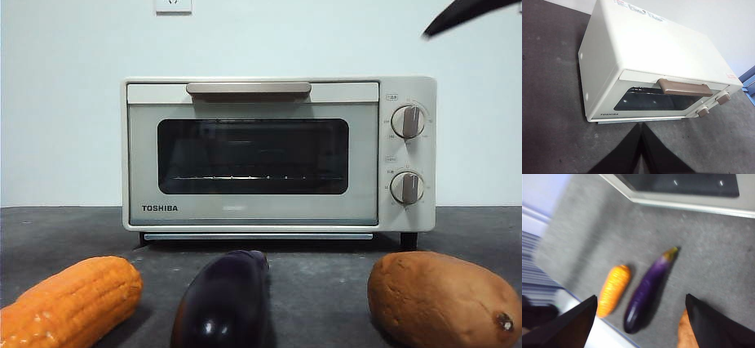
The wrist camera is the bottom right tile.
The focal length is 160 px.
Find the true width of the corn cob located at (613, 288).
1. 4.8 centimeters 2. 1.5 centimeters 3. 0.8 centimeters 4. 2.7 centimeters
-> 1. 4.8 centimeters
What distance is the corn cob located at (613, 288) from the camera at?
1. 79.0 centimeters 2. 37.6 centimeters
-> 2. 37.6 centimeters
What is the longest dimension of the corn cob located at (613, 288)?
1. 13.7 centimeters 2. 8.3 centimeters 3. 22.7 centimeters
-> 1. 13.7 centimeters
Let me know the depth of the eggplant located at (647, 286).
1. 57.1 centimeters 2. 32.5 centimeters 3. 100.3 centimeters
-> 2. 32.5 centimeters
